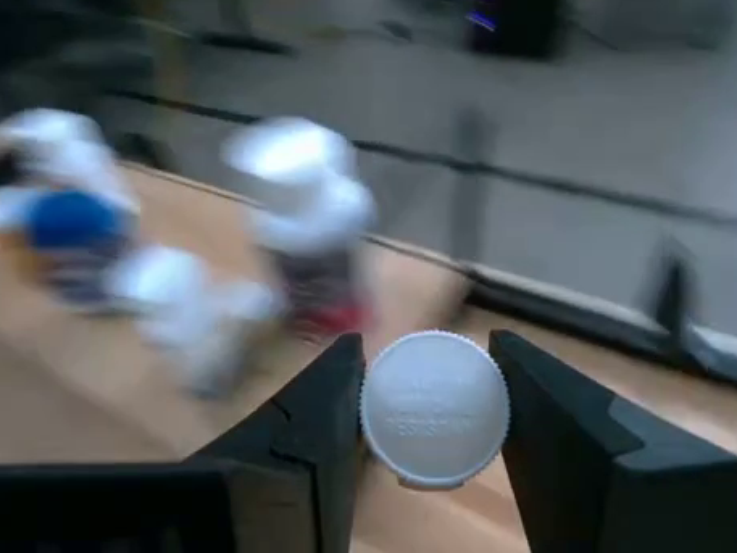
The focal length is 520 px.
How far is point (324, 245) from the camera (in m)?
0.277
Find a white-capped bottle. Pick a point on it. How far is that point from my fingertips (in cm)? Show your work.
Where the fingertips would meet: pixel (434, 352), depth ~ 10.9 cm
White-capped bottle: pixel (436, 408), depth ~ 9.0 cm
Forward = object depth - fingertip depth = 9.0 - 10.9 = -1.9 cm
Right of the fingertips ~ -0.1 cm
Down from the fingertips ~ 0.7 cm
Straight-line distance = sqrt(forward**2 + right**2 + down**2) = sqrt((-1.9)**2 + (-0.1)**2 + 0.7**2) = 2.0 cm
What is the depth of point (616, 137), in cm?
188.8
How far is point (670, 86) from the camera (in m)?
2.117
